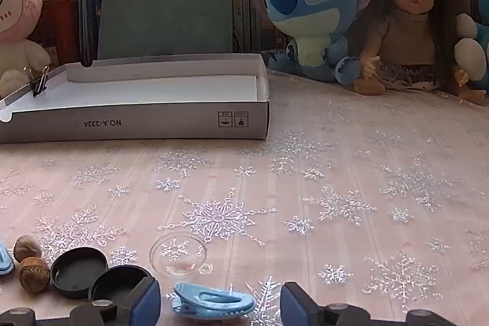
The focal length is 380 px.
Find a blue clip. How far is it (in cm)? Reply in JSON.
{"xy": [194, 302], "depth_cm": 16.8}
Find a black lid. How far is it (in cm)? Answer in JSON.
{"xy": [76, 270], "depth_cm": 19.9}
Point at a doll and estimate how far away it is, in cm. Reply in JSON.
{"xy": [406, 52], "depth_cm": 47.0}
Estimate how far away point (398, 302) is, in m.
0.178
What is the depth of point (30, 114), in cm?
33.2
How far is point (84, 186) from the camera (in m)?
0.280
